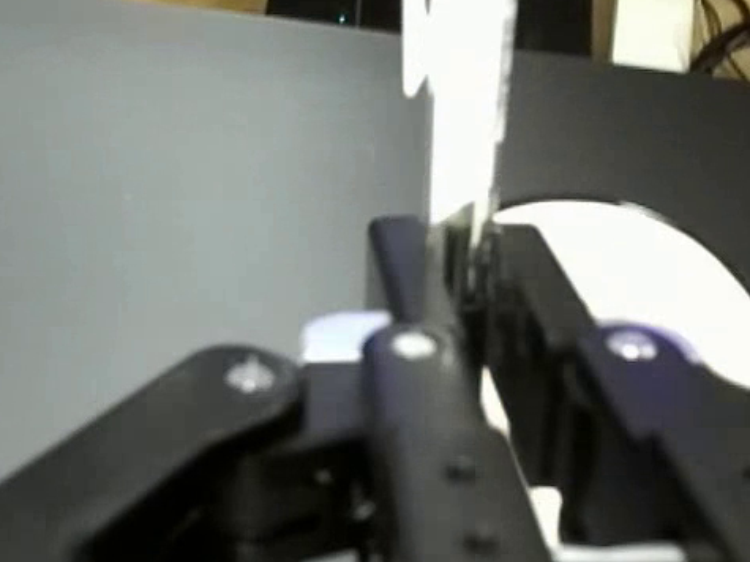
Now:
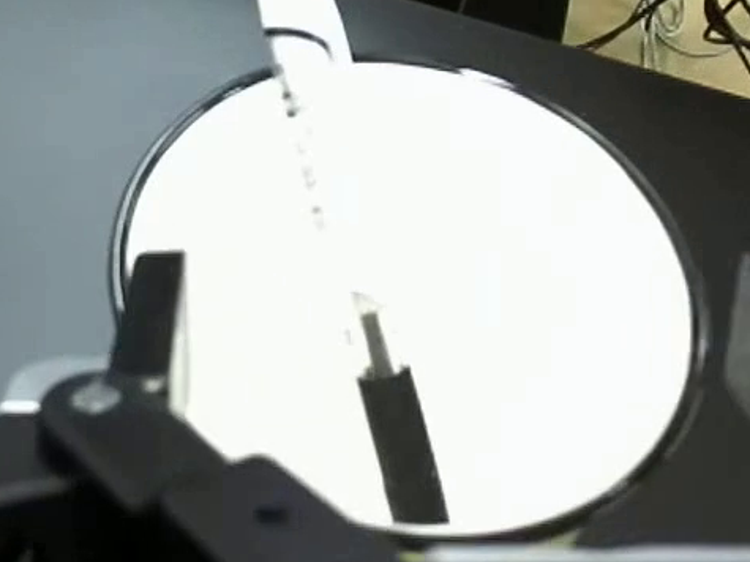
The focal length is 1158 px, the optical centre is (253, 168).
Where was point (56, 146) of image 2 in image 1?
[255, 235]
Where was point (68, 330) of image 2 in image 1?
hidden
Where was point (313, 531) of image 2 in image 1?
on the gripper
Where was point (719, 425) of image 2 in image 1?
out of view
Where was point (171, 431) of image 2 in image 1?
on the gripper
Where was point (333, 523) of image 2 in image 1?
on the gripper
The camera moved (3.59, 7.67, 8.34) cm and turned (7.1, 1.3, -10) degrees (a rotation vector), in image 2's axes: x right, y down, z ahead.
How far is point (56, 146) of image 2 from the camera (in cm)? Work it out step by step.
In image 1: (255, 235)
Lens distortion: small
Without the rotation = (255, 235) rotated by (-7.1, -1.3, 10) degrees = (204, 377)
Parallax in y = 377 - 146 = 231 px
Pixels from centre = 377 - 168 = 209 px
Depth = (focal length · move down - pixels from centre · move ahead) / parallax = (1158 · 7.67 - 209 · 8.34) / 231 = (8881.86 - 1743.06) / 231 = 7138.8 / 231 = 30.9 cm
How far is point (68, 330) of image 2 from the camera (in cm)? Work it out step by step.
In image 1: hidden, so can't triangulate
Estimated depth ≈ 27.1 cm
